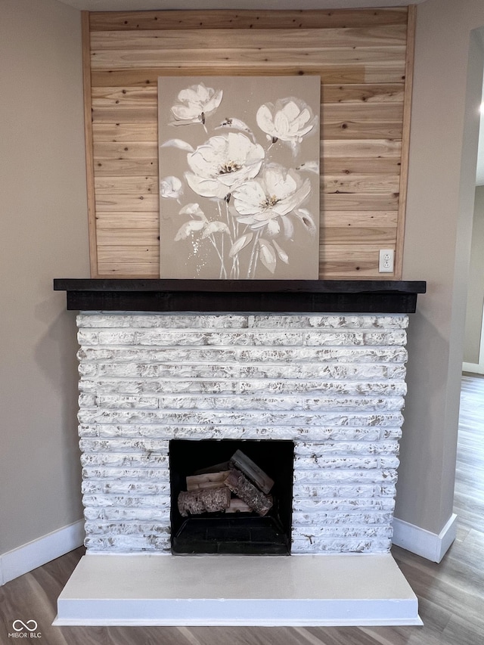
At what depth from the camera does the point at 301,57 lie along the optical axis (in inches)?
72.2

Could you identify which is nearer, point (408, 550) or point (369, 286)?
point (369, 286)

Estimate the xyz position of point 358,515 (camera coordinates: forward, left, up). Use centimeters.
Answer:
(183, -53, -89)

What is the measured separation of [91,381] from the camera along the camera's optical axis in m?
1.76

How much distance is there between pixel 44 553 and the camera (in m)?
1.91

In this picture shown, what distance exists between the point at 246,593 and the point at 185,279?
130cm

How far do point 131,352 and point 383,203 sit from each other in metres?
1.37

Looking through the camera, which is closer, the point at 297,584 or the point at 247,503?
the point at 297,584

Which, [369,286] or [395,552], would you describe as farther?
[395,552]

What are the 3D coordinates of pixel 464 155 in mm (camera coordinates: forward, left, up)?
(1767, -989, 742)

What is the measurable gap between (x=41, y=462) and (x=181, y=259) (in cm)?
117

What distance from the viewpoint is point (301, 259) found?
6.20ft

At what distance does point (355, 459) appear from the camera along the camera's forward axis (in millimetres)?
1803

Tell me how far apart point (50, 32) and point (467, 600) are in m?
3.07

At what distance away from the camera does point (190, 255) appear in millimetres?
1894

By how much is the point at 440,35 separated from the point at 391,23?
8.9 inches

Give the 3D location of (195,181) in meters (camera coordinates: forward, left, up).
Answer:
(1.87, 0.22, 0.66)

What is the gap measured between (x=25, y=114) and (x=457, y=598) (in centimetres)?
280

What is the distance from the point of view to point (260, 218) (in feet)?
6.17

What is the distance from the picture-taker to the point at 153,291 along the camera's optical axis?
165 cm

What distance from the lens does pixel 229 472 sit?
2.07 metres
